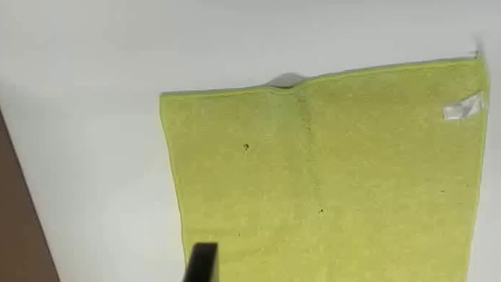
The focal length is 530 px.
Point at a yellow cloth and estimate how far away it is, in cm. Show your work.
Position in the image: (333, 213)
Endpoints: (182, 236), (477, 205)
Size in pixels = √((477 - 182)² + (236 - 205)²) = 297 px
Real size ≈ 31.1 cm
Depth = focal length · real size / size in pixels = 530 · 31.1 / 297 = 55.5 cm
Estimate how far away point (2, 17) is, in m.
0.473
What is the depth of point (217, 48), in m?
0.481
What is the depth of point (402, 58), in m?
0.478
